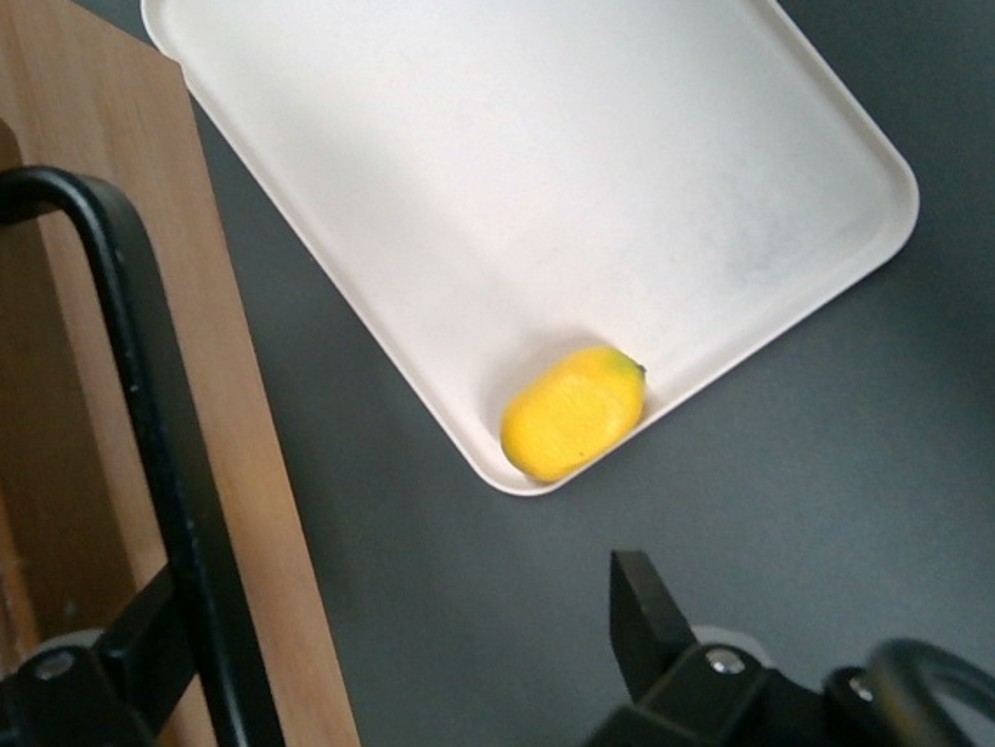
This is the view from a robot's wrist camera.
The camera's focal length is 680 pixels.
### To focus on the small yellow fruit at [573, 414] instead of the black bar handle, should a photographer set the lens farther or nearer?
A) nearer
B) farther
B

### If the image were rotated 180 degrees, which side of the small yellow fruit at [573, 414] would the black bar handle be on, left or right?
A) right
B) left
A

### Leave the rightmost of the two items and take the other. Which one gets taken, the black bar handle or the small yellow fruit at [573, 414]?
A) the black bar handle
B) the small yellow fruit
A

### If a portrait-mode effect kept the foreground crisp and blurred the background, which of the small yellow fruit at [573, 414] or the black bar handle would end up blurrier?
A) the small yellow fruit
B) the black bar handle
A

